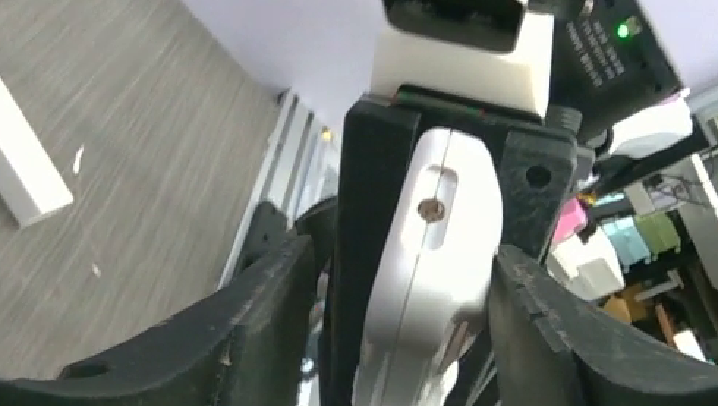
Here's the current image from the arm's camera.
Relative to the camera, is the spot at pixel [402, 252] farther off than the spot at pixel [276, 107]?
A) No
B) Yes
A

Is the remote at [431, 258] more distant from the camera than 7 cm?
A) Yes
B) No
A

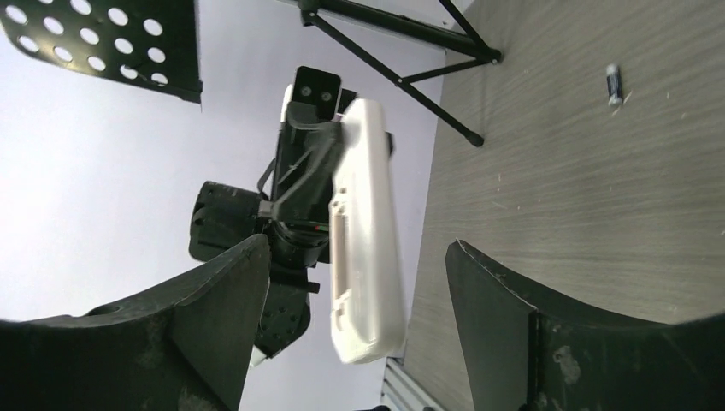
Relative to the camera, is the remote at [366, 231] farther off than the spot at pixel [4, 288]?
A) No
B) Yes
A

Is the spot at pixel [602, 202] more distant from the camera than 80 cm?
A) No
B) Yes
A

